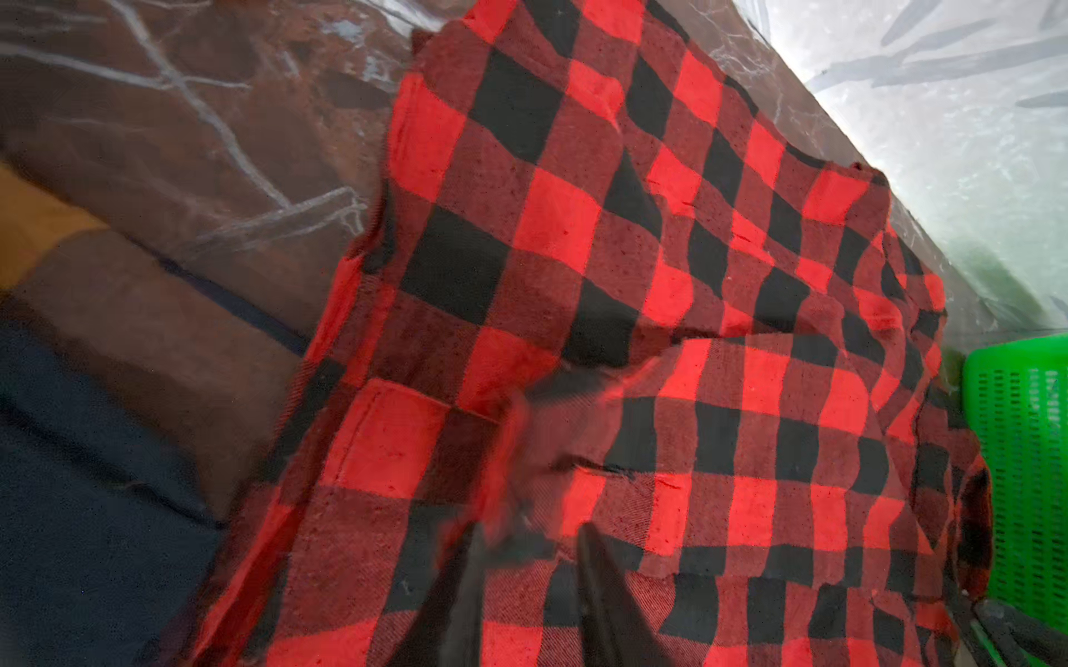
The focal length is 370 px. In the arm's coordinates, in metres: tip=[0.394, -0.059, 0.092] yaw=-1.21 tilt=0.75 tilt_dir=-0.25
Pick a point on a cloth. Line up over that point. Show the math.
Cloth: pixel (609, 225)
Going straight down, the gripper lands at: (455, 489)
Gap right in the image ~ 0.078 m
Gap up in the image ~ 0.114 m
Image right, in the arm's axes = (cos(yaw), sin(yaw)) = (cos(-1.21), sin(-1.21)) = (0.353, -0.936)
Image up, in the arm's axes = (-sin(yaw), cos(yaw)) = (0.936, 0.353)
Move = gap right * image right + gap up * image up = 0.078 * (0.353, -0.936) + 0.114 * (0.936, 0.353) = (0.134, -0.033) m
New position = tip + move = (0.394, -0.059) + (0.134, -0.033) = (0.528, -0.092) m
Length of the move = sqrt(0.134**2 + (-0.033)**2) = 0.138 m
Lined up before the move (within 0.02 m)? 0.138 >= 0.02, so no
